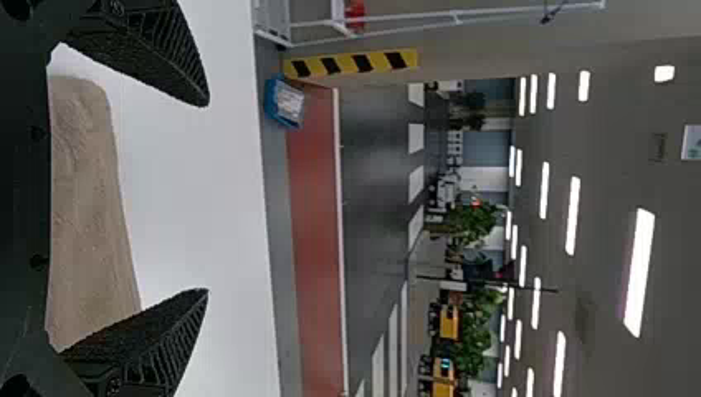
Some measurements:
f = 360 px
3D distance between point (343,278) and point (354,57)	2.05 m
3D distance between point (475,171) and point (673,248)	8.22 m
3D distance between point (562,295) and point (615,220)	2.64 m
